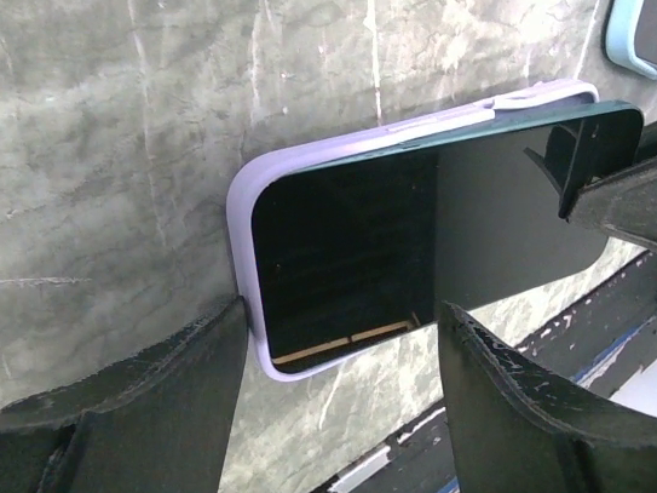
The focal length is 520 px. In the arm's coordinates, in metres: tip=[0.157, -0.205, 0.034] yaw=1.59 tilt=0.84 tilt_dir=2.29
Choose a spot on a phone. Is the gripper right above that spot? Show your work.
Phone: pixel (352, 247)
Going straight down, the gripper lands at: (322, 299)
Gap right in the picture ≈ 0.009 m
Gap up in the picture ≈ 0.015 m
Picture right, in the arm's axes = (cos(yaw), sin(yaw)) = (cos(1.59), sin(1.59)) = (-0.019, 1.000)
Picture up, in the arm's axes = (-sin(yaw), cos(yaw)) = (-1.000, -0.019)
Move = gap right × picture right + gap up × picture up = 0.009 × (-0.019, 1.000) + 0.015 × (-1.000, -0.019) = (-0.015, 0.009) m
New position = tip + move = (0.157, -0.205) + (-0.015, 0.009) = (0.142, -0.196) m
Length of the move = √((-0.015)² + 0.009²) = 0.017 m
Lined up (within 0.02 m)? 0.017 < 0.02, so yes
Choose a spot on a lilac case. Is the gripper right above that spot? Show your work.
Lilac case: pixel (274, 165)
Going straight down, the gripper lands at: (322, 299)
Gap right in the picture ≈ -0.011 m
Gap up in the picture ≈ 0.041 m
Picture right, in the arm's axes = (cos(yaw), sin(yaw)) = (cos(1.59), sin(1.59)) = (-0.019, 1.000)
Picture up, in the arm's axes = (-sin(yaw), cos(yaw)) = (-1.000, -0.019)
Move = gap right × picture right + gap up × picture up = -0.011 × (-0.019, 1.000) + 0.041 × (-1.000, -0.019) = (-0.041, -0.012) m
New position = tip + move = (0.157, -0.205) + (-0.041, -0.012) = (0.116, -0.217) m
Length of the move = √((-0.041)² + (-0.012)²) = 0.043 m
Lined up (within 0.02 m)? 0.043 ≥ 0.02, so no
